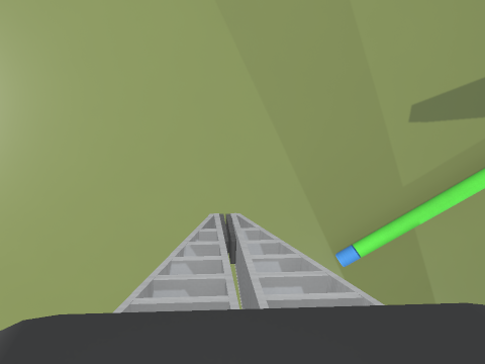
How much left-right adjustment before the fingers are lined up with the marker?
right: 5.9 inches
What's the approach-axis offset to the marker from the fingertips?
~3.3 inches
